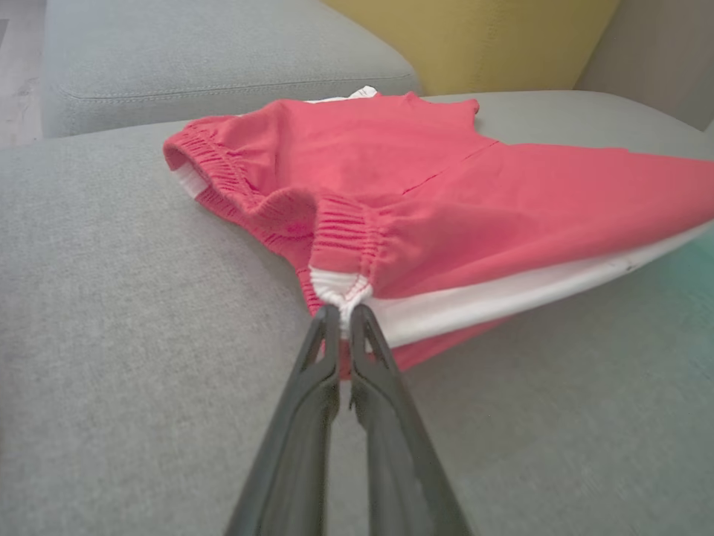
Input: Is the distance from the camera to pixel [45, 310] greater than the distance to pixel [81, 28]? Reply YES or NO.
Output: NO.
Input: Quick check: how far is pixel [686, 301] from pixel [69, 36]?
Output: 730mm.
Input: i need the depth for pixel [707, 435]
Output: 176mm.
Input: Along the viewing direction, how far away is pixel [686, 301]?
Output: 231mm.
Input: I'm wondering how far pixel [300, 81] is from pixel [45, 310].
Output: 454mm.
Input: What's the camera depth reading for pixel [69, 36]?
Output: 473mm.
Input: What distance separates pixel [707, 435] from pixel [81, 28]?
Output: 766mm.
